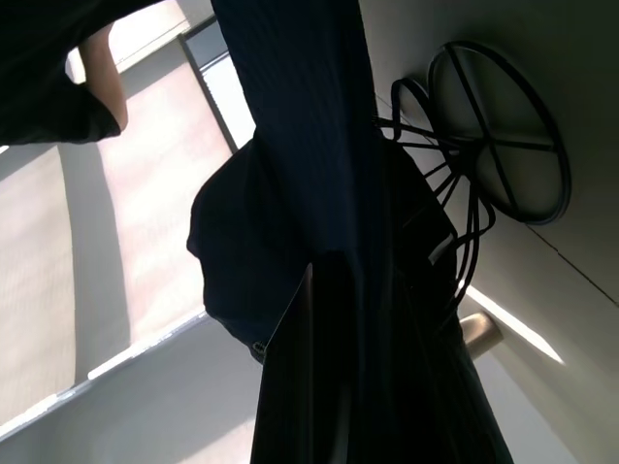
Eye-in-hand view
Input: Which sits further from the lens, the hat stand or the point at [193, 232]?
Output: The hat stand.
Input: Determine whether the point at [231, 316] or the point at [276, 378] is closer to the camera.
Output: The point at [276, 378].
